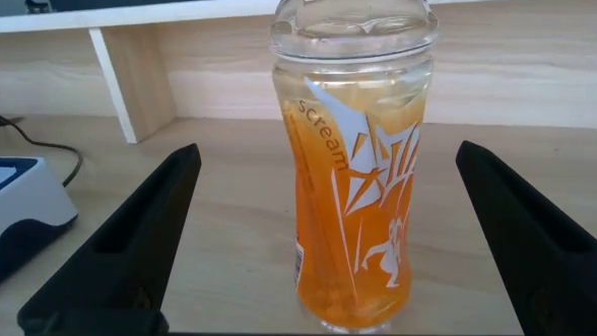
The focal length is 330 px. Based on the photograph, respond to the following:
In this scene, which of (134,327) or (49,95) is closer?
(134,327)

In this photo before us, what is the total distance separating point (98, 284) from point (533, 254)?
0.328 feet

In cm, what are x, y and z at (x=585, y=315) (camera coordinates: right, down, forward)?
(5.8, 3.0, 6.5)

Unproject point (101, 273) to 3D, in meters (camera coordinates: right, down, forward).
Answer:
(-0.042, 0.022, 0.070)

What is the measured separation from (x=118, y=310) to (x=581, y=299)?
92mm

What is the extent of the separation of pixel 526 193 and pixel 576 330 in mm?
37

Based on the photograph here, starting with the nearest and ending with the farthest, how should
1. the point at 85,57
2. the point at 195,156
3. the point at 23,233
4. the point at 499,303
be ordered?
the point at 195,156 < the point at 499,303 < the point at 23,233 < the point at 85,57

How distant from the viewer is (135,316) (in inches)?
2.40

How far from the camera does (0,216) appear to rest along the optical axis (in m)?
0.248

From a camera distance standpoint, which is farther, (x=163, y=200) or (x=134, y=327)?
(x=163, y=200)

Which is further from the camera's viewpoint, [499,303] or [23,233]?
[23,233]

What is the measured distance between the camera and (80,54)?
0.486m

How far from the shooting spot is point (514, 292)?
0.088 metres

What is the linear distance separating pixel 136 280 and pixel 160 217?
0.057 feet

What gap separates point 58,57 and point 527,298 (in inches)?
24.84

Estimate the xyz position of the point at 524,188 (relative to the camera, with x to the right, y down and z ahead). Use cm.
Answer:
(6.5, 0.6, 9.3)

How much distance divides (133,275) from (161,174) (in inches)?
1.37

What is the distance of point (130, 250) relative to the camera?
7.6 cm

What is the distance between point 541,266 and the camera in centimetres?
7.7

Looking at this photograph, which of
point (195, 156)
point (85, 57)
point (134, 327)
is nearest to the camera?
point (134, 327)

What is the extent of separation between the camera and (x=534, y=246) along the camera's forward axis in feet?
0.264

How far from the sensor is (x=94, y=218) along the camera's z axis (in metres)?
0.319

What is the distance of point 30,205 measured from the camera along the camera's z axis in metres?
0.269
